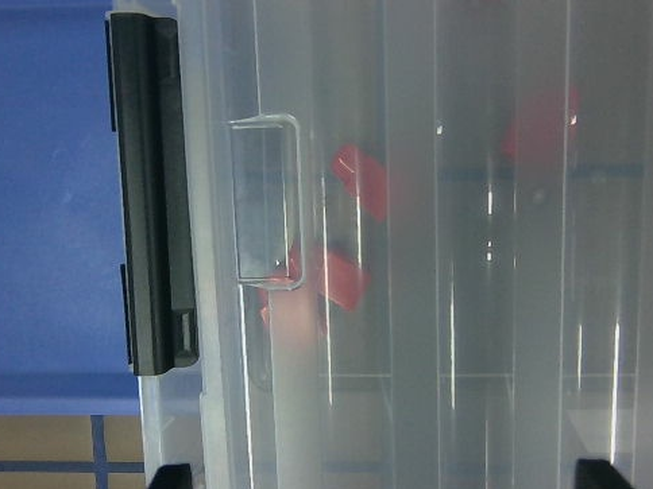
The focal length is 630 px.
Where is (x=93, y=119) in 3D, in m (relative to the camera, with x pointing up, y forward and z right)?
(0.093, 0.465, -0.172)

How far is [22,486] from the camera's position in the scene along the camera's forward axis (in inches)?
20.45

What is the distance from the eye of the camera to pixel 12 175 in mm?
476

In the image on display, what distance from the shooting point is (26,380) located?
1.631 ft

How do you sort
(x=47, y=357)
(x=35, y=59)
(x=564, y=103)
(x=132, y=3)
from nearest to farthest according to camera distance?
(x=564, y=103), (x=132, y=3), (x=35, y=59), (x=47, y=357)

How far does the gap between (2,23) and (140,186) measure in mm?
254

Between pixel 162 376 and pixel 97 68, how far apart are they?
0.841 feet

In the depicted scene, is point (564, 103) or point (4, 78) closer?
point (564, 103)

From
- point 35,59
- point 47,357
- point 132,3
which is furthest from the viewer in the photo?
point 47,357

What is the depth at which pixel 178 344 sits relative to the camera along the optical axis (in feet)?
1.04

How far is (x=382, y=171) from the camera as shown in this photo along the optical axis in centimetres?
23.4

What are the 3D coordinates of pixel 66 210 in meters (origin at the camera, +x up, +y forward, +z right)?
(0.026, 0.478, -0.197)

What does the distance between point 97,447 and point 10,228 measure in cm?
18.9

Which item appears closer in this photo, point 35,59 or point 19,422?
point 35,59

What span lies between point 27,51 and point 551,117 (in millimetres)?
392

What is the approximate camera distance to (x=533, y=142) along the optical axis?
0.23 metres

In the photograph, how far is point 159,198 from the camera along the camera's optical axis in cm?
30.5

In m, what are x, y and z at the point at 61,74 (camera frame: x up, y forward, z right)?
(0.125, 0.461, -0.194)

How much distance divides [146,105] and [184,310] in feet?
0.34

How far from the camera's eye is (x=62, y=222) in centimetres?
48.0

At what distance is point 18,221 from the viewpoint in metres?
0.48

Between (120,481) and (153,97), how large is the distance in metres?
0.35

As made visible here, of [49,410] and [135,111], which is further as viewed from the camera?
[49,410]
